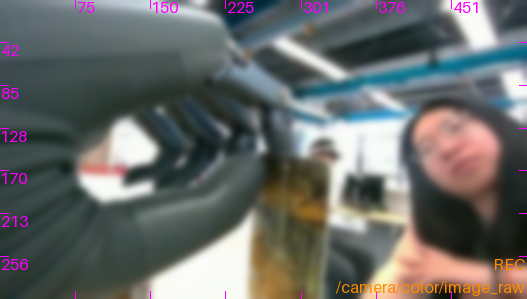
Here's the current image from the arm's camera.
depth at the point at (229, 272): 15.1 inches
